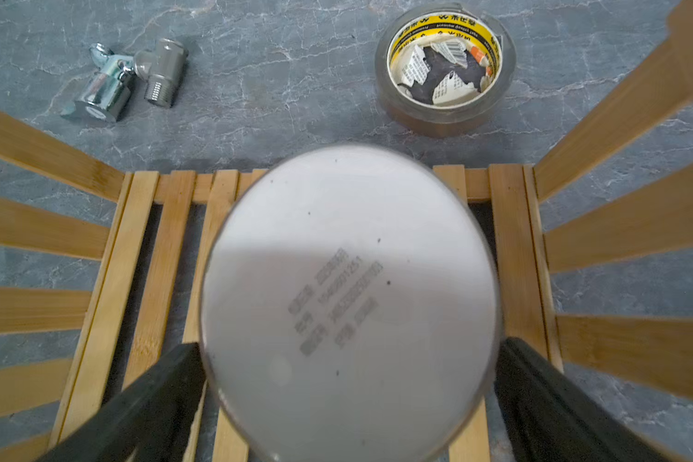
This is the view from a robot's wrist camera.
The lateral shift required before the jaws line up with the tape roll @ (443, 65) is 7 centimeters right.
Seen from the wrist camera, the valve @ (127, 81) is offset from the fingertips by 20 centimeters left.
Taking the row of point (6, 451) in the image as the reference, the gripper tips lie above it.
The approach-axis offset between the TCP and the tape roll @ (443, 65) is 19 centimeters.
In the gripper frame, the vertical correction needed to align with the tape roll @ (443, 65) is 6 centimeters up.
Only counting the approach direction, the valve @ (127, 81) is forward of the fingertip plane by 22 centimeters.
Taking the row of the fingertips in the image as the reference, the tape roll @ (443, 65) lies above it.
